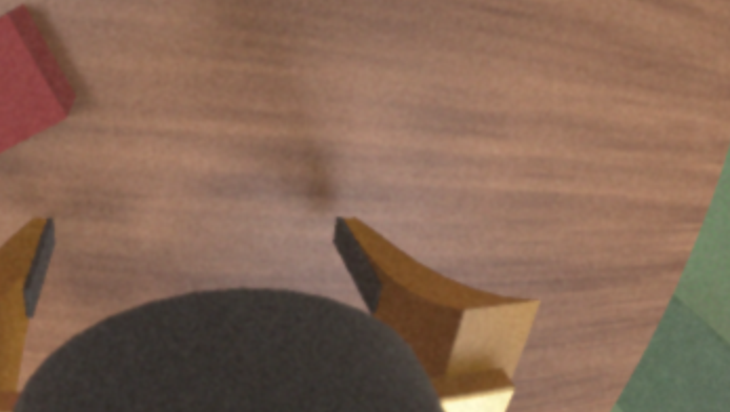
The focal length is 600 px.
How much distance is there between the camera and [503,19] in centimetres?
15.2

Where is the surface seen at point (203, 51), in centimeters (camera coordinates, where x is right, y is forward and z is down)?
(-3.6, 12.9, -3.5)

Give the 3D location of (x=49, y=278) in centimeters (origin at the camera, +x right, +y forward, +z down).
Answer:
(-8.1, 14.1, 2.1)

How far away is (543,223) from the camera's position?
0.617ft

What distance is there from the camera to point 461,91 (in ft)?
0.514

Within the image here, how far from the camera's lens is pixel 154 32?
0.123 meters

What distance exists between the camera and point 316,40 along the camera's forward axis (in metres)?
0.137

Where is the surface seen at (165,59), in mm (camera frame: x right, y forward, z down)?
(-44, 127, -33)

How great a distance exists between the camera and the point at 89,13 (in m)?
0.116

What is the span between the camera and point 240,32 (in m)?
0.130

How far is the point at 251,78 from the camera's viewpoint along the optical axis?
13.6 cm

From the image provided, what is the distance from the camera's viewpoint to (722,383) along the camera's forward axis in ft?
4.434
